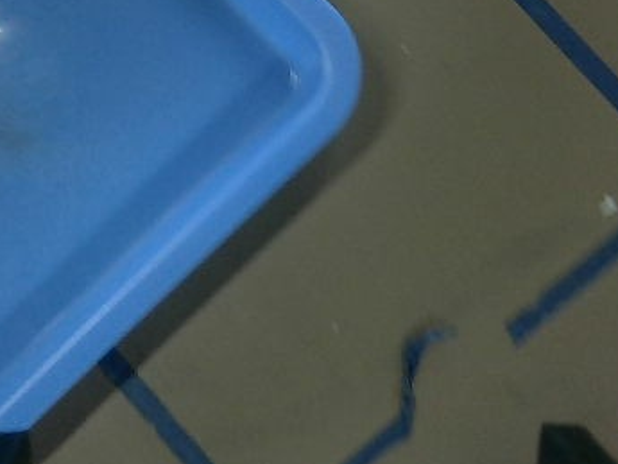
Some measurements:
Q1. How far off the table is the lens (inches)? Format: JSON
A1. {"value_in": 14.1}

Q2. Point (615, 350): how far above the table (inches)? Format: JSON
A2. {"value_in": 0.0}

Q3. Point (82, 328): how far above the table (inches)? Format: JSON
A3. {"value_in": 1.1}

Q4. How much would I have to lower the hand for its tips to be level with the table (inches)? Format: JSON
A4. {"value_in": 7.7}

